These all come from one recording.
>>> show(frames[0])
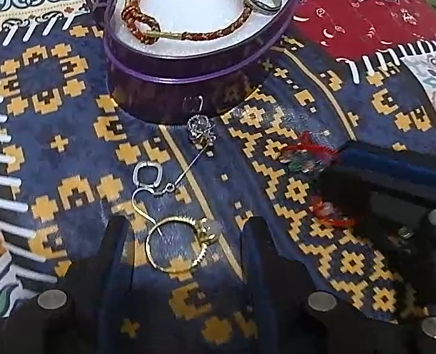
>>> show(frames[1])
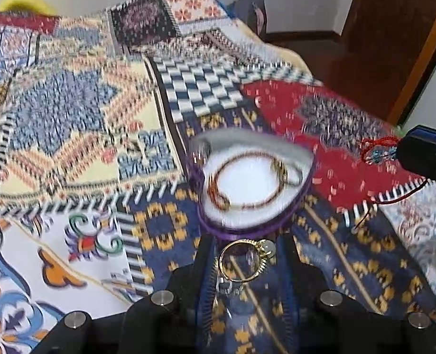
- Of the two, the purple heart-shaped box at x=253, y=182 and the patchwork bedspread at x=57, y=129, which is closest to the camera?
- the purple heart-shaped box
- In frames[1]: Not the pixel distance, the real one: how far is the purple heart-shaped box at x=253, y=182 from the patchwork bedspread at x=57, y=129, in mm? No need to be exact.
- approximately 193 mm
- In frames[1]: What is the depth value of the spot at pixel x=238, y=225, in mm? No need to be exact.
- approximately 182 mm
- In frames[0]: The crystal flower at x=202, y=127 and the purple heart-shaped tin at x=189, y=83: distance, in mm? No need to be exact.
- approximately 24 mm
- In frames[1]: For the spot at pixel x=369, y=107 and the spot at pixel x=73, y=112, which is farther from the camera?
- the spot at pixel x=369, y=107
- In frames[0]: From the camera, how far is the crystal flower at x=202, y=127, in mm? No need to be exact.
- approximately 148 mm
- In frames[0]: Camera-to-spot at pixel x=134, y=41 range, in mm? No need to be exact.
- approximately 135 mm
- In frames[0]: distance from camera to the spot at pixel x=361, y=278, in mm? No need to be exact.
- approximately 125 mm
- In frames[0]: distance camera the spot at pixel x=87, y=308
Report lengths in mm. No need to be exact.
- approximately 81 mm
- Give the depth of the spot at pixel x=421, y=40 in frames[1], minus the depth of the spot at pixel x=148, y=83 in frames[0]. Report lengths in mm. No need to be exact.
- 1151 mm
